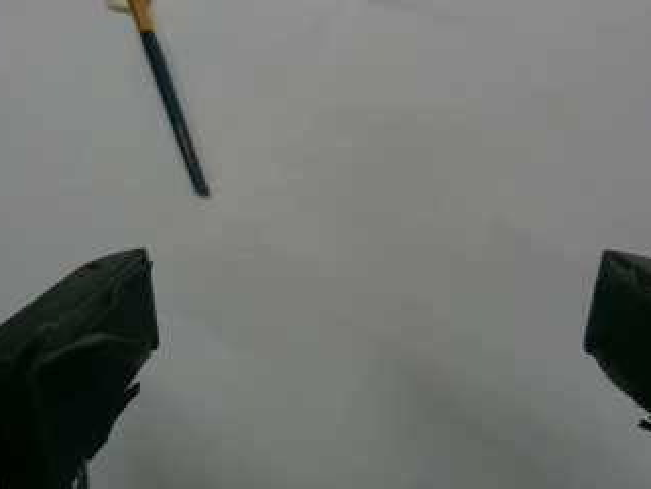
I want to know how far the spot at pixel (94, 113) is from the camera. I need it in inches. 8.6 inches, roughly.
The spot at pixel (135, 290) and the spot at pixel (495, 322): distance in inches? My estimate is 4.8 inches.
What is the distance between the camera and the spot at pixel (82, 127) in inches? Close to 8.5 inches.
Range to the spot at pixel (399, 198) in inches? It's 7.1 inches away.
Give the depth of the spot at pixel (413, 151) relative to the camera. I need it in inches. About 7.5 inches.
